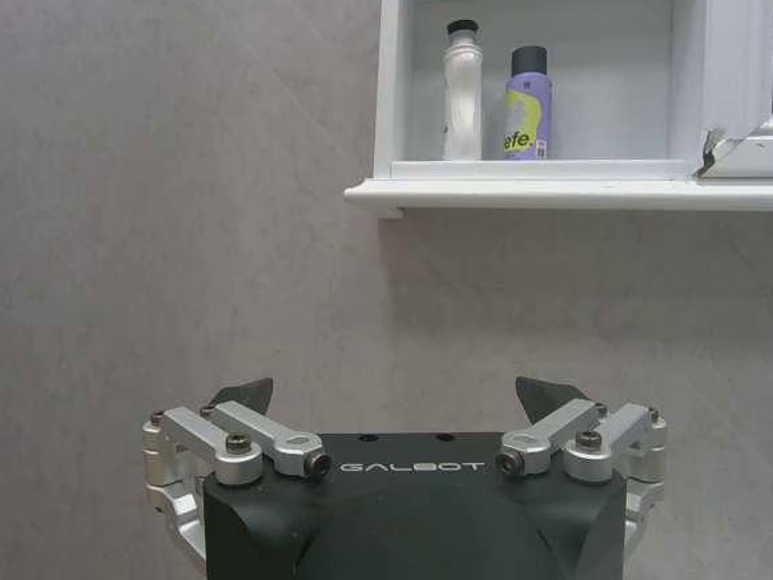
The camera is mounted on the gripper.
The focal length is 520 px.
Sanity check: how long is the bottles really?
~13.9 cm
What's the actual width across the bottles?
~3.3 cm
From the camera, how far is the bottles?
~50.4 cm
